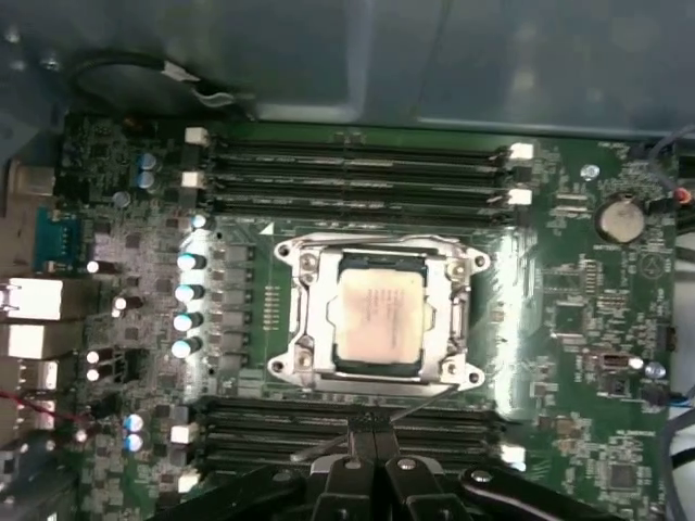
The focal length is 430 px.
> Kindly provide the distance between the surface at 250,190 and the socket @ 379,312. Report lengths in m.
0.08
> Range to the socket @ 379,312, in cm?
20
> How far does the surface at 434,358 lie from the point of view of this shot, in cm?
20
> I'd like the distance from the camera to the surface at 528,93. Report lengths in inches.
7
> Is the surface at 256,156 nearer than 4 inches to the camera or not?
No.
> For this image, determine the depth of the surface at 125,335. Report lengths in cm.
21
